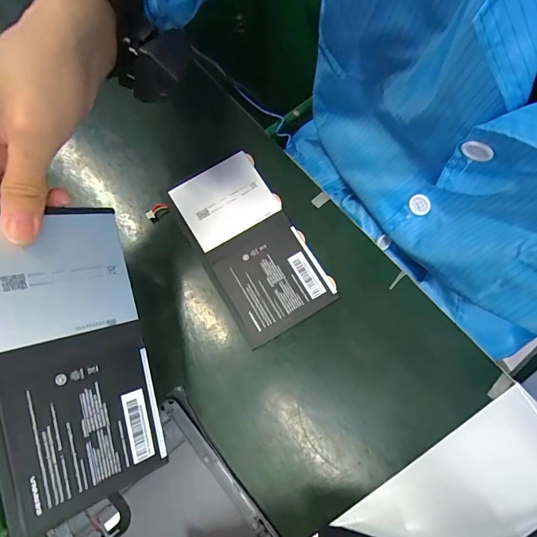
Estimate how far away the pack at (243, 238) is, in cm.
35.2
